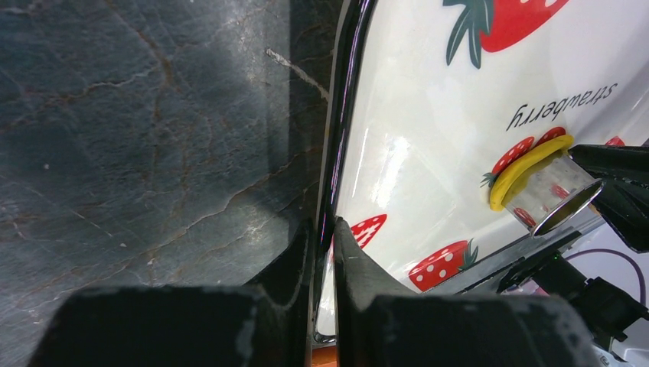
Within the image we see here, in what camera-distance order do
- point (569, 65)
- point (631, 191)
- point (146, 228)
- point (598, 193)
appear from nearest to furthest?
point (146, 228)
point (569, 65)
point (631, 191)
point (598, 193)

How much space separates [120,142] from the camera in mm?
86

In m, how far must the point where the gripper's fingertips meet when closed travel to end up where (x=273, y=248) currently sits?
0.027

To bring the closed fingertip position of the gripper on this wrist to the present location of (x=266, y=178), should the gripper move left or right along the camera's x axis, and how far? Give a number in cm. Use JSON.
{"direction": "left", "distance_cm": 2.1}

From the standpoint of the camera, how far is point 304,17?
0.290 ft

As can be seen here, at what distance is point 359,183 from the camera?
15.0cm

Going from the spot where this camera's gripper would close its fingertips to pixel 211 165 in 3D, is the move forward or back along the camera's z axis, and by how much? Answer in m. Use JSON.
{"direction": "back", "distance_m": 0.044}

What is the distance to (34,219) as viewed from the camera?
88 millimetres

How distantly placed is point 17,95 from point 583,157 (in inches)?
12.23

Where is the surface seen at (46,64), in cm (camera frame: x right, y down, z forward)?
(-5.9, -2.5, 6.8)

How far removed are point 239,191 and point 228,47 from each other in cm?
5.2

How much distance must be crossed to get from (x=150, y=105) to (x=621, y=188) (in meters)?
0.292

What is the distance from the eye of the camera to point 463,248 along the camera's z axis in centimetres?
29.8

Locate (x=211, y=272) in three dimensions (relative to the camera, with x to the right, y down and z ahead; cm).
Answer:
(-5.1, 3.8, 14.3)

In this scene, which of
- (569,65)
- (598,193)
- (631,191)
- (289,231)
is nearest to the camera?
(289,231)

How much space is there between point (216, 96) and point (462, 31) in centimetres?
8.9

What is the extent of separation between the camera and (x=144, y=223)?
0.107 m

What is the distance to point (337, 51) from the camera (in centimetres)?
10.0

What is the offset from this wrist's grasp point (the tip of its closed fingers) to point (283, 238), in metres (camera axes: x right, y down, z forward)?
(-0.019, 0.006, 0.003)

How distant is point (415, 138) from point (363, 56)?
0.055 metres

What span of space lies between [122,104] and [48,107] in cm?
1.4

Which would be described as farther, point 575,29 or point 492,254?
point 492,254

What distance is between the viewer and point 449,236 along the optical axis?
0.851ft

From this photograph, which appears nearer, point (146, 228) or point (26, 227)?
point (26, 227)

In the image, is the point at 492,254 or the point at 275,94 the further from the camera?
the point at 492,254

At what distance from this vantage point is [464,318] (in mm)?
32

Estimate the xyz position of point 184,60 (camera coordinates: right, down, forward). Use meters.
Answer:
(-0.036, -0.031, 0.081)
